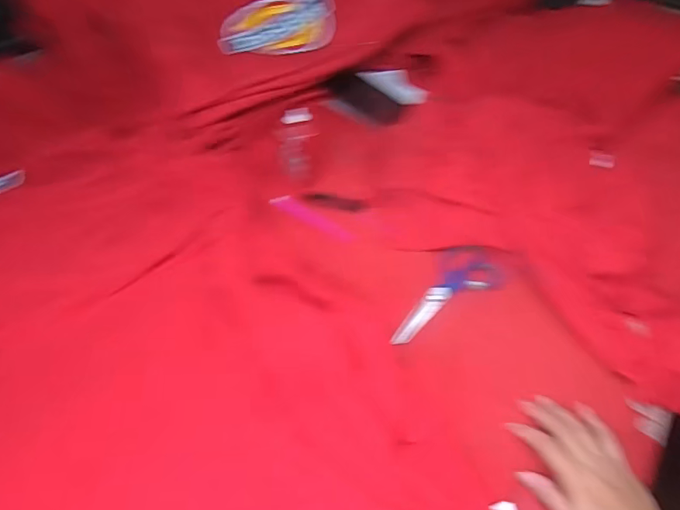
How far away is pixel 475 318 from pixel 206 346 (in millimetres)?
315

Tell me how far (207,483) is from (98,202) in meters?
0.41

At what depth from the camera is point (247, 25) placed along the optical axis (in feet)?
2.46

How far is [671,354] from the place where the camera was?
47.8 centimetres

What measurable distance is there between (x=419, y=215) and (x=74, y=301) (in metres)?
0.44

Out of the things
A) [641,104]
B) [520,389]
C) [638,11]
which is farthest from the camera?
[638,11]

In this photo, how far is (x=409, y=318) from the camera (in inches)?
20.45

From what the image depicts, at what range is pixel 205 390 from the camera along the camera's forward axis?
1.404ft

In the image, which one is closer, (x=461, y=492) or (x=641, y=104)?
(x=461, y=492)

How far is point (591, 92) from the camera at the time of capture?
82.1 centimetres

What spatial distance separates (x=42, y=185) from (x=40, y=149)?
0.270 ft

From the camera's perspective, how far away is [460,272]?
57.7cm

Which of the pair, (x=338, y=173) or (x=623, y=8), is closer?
(x=338, y=173)

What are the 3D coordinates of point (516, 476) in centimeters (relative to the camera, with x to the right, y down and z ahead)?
(17.0, 21.3, 41.1)

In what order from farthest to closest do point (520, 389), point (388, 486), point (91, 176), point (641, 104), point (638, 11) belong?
point (638, 11), point (641, 104), point (91, 176), point (520, 389), point (388, 486)

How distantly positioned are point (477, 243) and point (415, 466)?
0.31 m

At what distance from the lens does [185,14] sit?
0.69 metres

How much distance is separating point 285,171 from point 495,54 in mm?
524

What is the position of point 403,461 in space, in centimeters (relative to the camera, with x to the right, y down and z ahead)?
(5.8, 18.6, 38.8)

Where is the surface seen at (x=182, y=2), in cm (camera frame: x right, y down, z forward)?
(-24.7, -39.7, 69.8)

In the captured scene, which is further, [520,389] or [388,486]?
[520,389]

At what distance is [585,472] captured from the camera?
395 mm

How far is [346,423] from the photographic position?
0.40m
